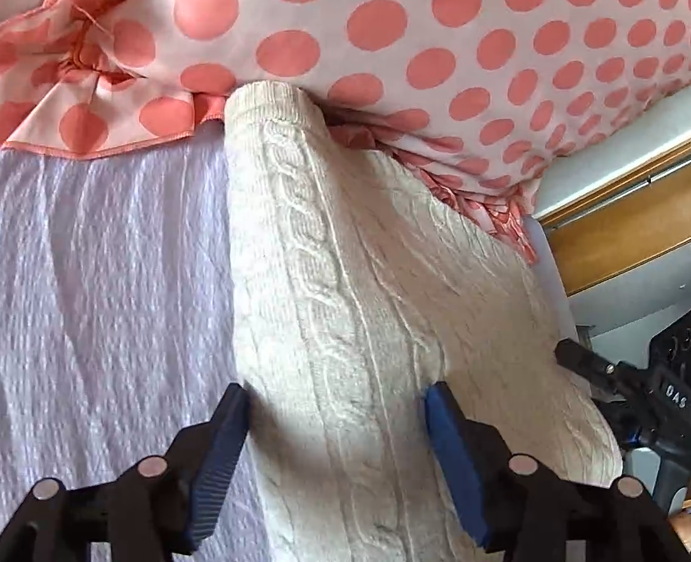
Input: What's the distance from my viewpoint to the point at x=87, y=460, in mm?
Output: 84 millimeters
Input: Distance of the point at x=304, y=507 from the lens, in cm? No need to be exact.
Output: 10 centimeters
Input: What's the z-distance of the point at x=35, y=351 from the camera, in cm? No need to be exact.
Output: 9 centimeters
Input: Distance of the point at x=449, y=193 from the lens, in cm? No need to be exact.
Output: 32 centimeters
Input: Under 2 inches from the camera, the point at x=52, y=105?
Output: no
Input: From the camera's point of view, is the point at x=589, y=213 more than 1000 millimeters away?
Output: yes
